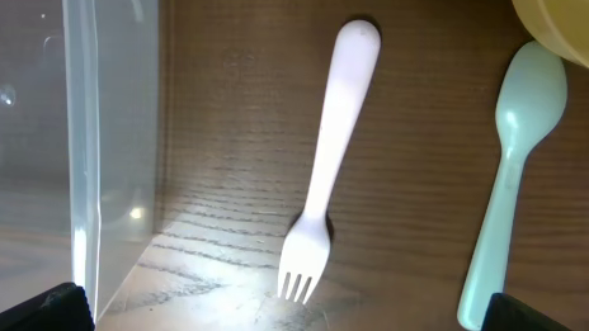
<question>In three-dimensional space, how far apart are the white fork at x=321, y=162 and the spot at pixel x=165, y=88 (centimeters)?</question>
<answer>9.2 cm.</answer>
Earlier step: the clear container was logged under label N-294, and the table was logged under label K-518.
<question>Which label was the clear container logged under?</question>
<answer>N-294</answer>
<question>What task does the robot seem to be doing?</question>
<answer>Picking up or sorting tableware</answer>
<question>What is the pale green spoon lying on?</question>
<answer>The pale green spoon is lying on a dark wooden surface.</answer>
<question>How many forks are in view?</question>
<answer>One fork</answer>
<question>Depth reading at the mint spoon at x=513, y=174 (centimeters)?</question>
<answer>21.7 cm.</answer>
<question>Tell me the distance from the viewpoint to the spot at pixel x=386, y=159. Give it in centimeters.</question>
<answer>22.1 cm.</answer>
